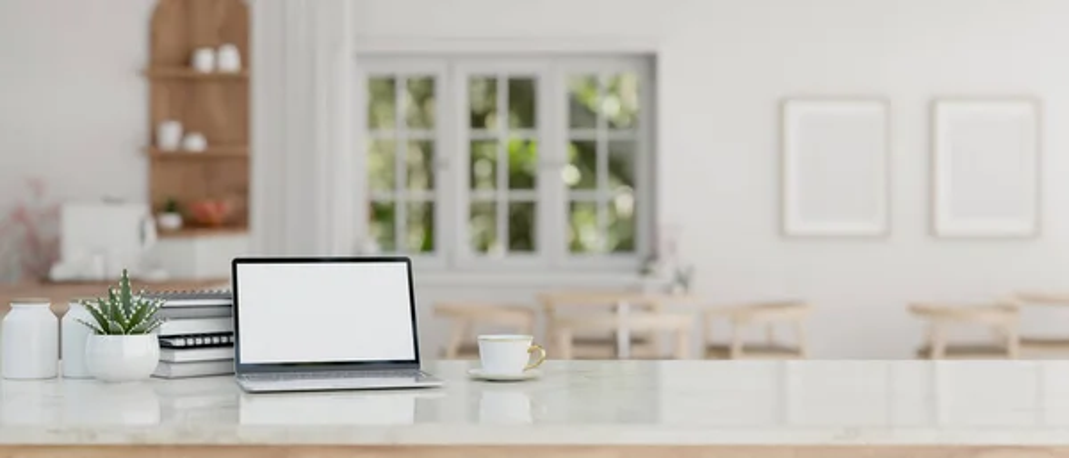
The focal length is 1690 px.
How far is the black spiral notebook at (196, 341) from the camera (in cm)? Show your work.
Opposite edges: (159, 343), (233, 338)
Physical span ≈ 15.0 cm
Span in pixels = √((233 - 159)² + (343 - 338)²) = 74 px
Distance from the camera = focal length · physical span / span in pixels = 1690 · 15.0 / 74 = 342.6 cm
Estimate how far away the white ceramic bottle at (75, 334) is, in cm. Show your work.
Opposite edges: (77, 300), (74, 378)
Physical span ≈ 15.9 cm
Span in pixels = √((77 - 74)² + (378 - 300)²) = 78 px
Distance from the camera = focal length · physical span / span in pixels = 1690 · 15.9 / 78 = 344.5 cm
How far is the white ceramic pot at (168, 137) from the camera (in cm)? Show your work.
Opposite edges: (169, 119), (169, 151)
Physical span ≈ 17.9 cm
Span in pixels = 151 - 119 = 32 px
Distance from the camera = focal length · physical span / span in pixels = 1690 · 17.9 / 32 = 945.3 cm
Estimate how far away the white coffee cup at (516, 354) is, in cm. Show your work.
Opposite edges: (479, 354), (546, 354)
Physical span ≈ 13.4 cm
Span in pixels = 546 - 479 = 67 px
Distance from the camera = focal length · physical span / span in pixels = 1690 · 13.4 / 67 = 338.0 cm
